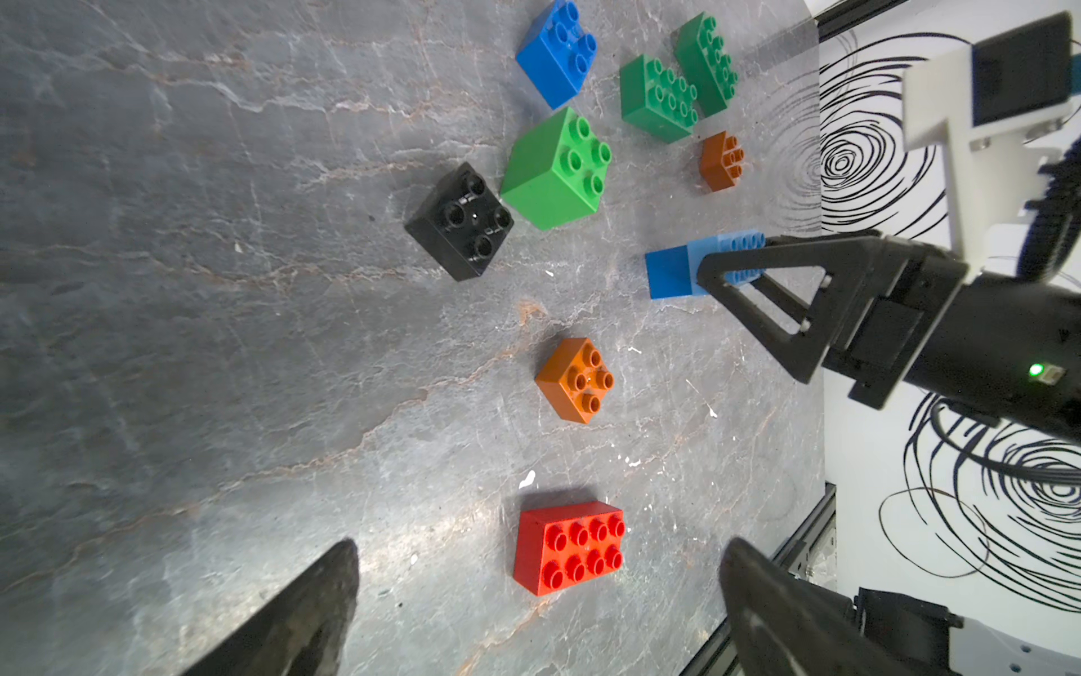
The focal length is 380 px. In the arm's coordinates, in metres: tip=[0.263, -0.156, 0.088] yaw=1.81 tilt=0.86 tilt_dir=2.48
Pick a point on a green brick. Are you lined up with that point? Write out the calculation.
Green brick: pixel (557, 167)
Going straight down, the gripper lands at: (403, 477)
Gap right in the picture: about 0.049 m
Gap up in the picture: about 0.122 m
Picture right, in the arm's axes = (cos(yaw), sin(yaw)) = (cos(1.81), sin(1.81)) = (-0.237, 0.972)
Picture up, in the arm's axes = (-sin(yaw), cos(yaw)) = (-0.972, -0.237)
Move = gap right * picture right + gap up * picture up = 0.049 * (-0.237, 0.972) + 0.122 * (-0.972, -0.237) = (-0.130, 0.019) m
New position = tip + move = (0.263, -0.156) + (-0.130, 0.019) = (0.133, -0.137) m
Length of the move = sqrt((-0.130)^2 + 0.019^2) = 0.131 m
Lined up (within 0.02 m)? 0.131 >= 0.02, so no
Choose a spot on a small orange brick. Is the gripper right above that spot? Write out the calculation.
Small orange brick: pixel (576, 381)
Going straight down, the gripper lands at: (403, 477)
Gap right in the picture: about 0.078 m
Gap up in the picture: about 0.034 m
Picture right, in the arm's axes = (cos(yaw), sin(yaw)) = (cos(1.81), sin(1.81)) = (-0.237, 0.972)
Picture up, in the arm's axes = (-sin(yaw), cos(yaw)) = (-0.972, -0.237)
Move = gap right * picture right + gap up * picture up = 0.078 * (-0.237, 0.972) + 0.034 * (-0.972, -0.237) = (-0.052, 0.068) m
New position = tip + move = (0.263, -0.156) + (-0.052, 0.068) = (0.211, -0.088) m
Length of the move = sqrt((-0.052)^2 + 0.068^2) = 0.086 m
Lined up (within 0.02 m)? 0.086 >= 0.02, so no
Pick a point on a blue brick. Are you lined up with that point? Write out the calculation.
Blue brick: pixel (557, 52)
Going straight down, the gripper lands at: (403, 477)
Gap right in the picture: about 0.068 m
Gap up in the picture: about 0.187 m
Picture right, in the arm's axes = (cos(yaw), sin(yaw)) = (cos(1.81), sin(1.81)) = (-0.237, 0.972)
Picture up, in the arm's axes = (-sin(yaw), cos(yaw)) = (-0.972, -0.237)
Move = gap right * picture right + gap up * picture up = 0.068 * (-0.237, 0.972) + 0.187 * (-0.972, -0.237) = (-0.198, 0.022) m
New position = tip + move = (0.263, -0.156) + (-0.198, 0.022) = (0.065, -0.134) m
Length of the move = sqrt((-0.198)^2 + 0.022^2) = 0.199 m
Lined up (within 0.02 m)? 0.199 >= 0.02, so no
